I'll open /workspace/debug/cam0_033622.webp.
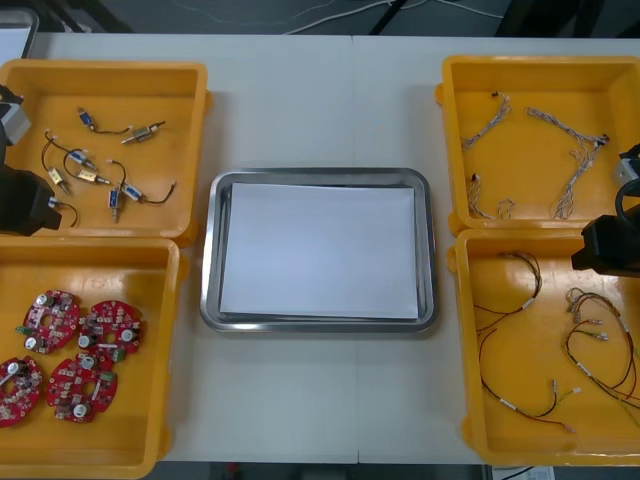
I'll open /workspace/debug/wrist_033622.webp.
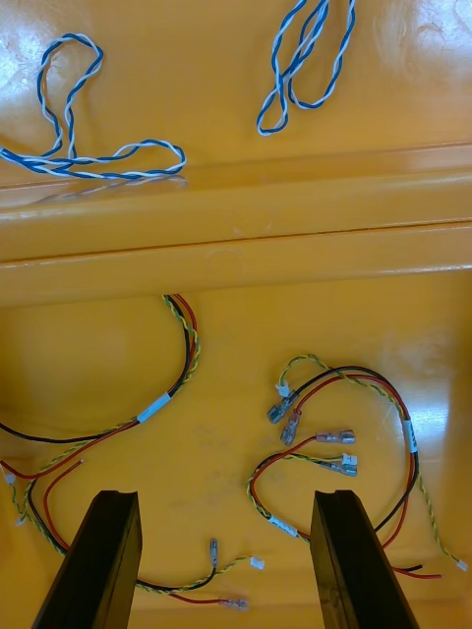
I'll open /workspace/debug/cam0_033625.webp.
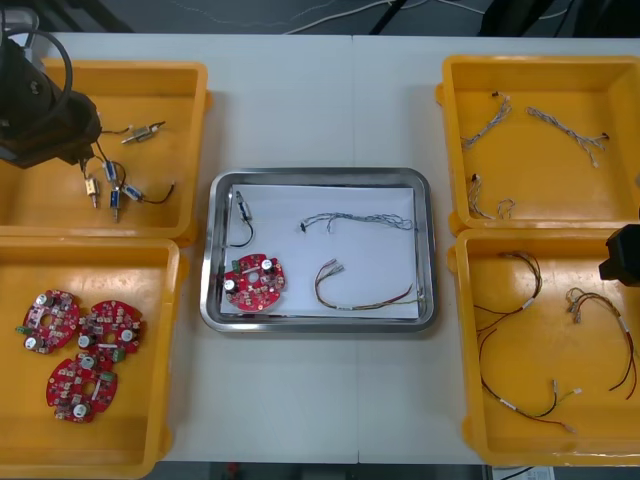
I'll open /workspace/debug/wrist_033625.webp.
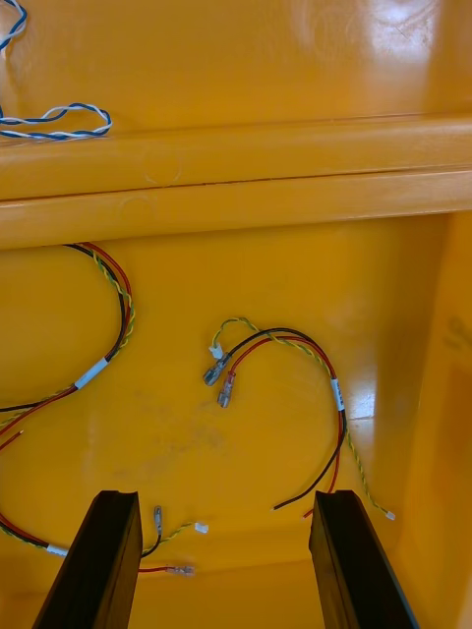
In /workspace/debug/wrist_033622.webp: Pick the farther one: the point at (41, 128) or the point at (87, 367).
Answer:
point at (87, 367)
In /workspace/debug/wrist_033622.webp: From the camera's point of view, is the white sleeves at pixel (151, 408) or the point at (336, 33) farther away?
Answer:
white sleeves at pixel (151, 408)
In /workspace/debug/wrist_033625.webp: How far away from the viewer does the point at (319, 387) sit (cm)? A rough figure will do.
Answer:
24
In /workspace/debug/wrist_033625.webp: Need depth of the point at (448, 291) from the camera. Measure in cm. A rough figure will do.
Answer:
21
